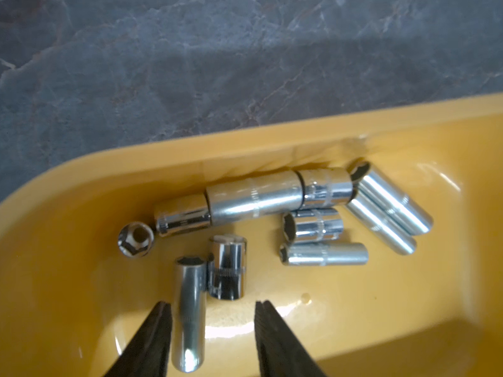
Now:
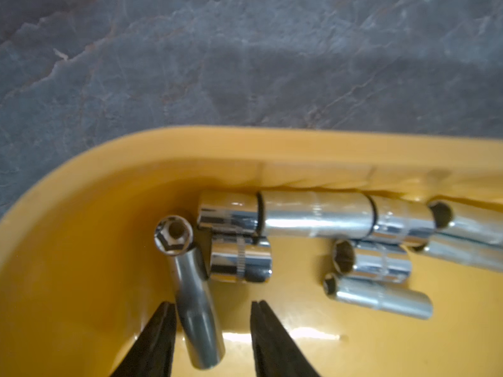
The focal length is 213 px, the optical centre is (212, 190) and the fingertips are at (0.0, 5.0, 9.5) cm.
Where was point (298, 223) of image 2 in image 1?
[241, 208]
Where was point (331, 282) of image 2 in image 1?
[284, 251]
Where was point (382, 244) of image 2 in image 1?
[317, 209]
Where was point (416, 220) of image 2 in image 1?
[337, 184]
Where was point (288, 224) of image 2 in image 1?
[233, 211]
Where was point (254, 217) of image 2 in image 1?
[205, 212]
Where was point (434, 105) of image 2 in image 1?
[354, 93]
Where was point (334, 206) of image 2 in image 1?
[269, 188]
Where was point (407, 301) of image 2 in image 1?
[347, 253]
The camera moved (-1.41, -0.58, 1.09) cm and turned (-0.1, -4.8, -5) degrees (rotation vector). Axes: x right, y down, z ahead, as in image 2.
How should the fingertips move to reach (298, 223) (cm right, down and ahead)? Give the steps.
In image 1: (241, 208)
Lens distortion: small
Without the rotation = (241, 208) rotated by (0.1, 4.8, 5) degrees = (258, 211)
Parallax in x = 258 - 298 = -40 px
Pixels from centre = 258 - 212 = 46 px
Depth = (focal length · move right - pixels from centre · move ahead) / parallax = (213 · (-1.41) - 46 · 1.09) / (-40) = (-300.33 - 50.14) / (-40) = -350.47 / (-40) = 8.8 cm
Right of the camera = (x - centre x) · depth / focal length = (298 - 212) · 8.8 / 213 = 3.6 cm
Down from the camera = (y - centre y) · depth / focal length = (223 - 190) · 8.8 / 213 = 1.4 cm
From the fingertips = (right, down, depth) - fingertips = (3.6, 1.4, 8.8) - (0.0, 5.0, 9.5) = (3.6, -3.6, -0.7) cm
Would closing now pinch that exact spot? no
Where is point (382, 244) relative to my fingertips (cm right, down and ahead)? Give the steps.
In image 1: (317, 209)
Lens distortion: small
Without the rotation = (317, 209) rotated by (0.1, 4.8, 5) degrees = (338, 220)
Parallax in x = 338 - 382 = -44 px
Pixels from centre = 338 - 212 = 126 px
Depth = (focal length · move right - pixels from centre · move ahead) / parallax = (213 · (-1.41) - 126 · 1.09) / (-44) = (-300.33 - 137.34) / (-44) = -437.67 / (-44) = 9.9 cm
Right of the camera = (x - centre x) · depth / focal length = (382 - 212) · 9.9 / 213 = 7.9 cm
Down from the camera = (y - centre y) · depth / focal length = (244 - 190) · 9.9 / 213 = 2.5 cm
From the fingertips = (right, down, depth) - fingertips = (7.9, 2.5, 9.9) - (0.0, 5.0, 9.5) = (7.9, -2.5, 0.4) cm
Would closing now pinch that exact spot? no
